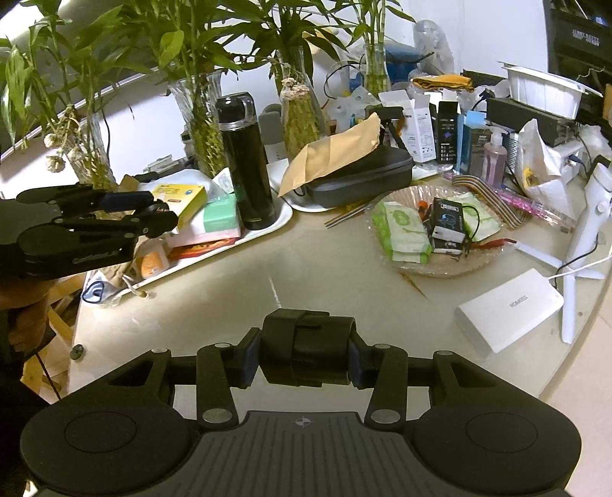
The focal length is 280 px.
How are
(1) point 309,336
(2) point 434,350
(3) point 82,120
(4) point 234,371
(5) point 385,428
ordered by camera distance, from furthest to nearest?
(3) point 82,120, (2) point 434,350, (1) point 309,336, (4) point 234,371, (5) point 385,428

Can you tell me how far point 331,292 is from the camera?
381 mm

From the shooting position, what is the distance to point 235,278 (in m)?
0.43

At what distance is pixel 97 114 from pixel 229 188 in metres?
0.34

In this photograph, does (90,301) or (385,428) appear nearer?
(385,428)

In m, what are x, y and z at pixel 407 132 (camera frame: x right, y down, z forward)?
(0.246, -0.313, 0.591)

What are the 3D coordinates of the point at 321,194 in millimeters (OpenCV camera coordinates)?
(32, -122, 479)

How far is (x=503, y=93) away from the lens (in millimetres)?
559

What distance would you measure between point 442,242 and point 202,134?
18.91 inches

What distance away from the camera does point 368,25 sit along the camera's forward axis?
511 millimetres

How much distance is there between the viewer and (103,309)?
414 millimetres

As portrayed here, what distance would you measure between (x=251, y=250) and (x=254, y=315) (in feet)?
0.46

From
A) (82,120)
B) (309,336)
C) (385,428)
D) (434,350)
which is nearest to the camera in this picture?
(385,428)

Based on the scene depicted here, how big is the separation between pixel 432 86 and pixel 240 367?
86.2 cm

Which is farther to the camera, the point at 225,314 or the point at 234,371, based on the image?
the point at 225,314

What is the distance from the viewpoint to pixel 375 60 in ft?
1.93

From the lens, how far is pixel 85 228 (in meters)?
0.15

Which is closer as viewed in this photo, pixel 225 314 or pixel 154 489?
pixel 154 489

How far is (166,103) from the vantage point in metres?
0.83

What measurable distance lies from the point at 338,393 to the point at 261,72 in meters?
1.09

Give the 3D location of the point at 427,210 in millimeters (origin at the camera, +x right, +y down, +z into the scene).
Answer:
(215, -96, 461)

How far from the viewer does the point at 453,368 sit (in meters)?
0.08

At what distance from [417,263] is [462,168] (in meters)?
0.37
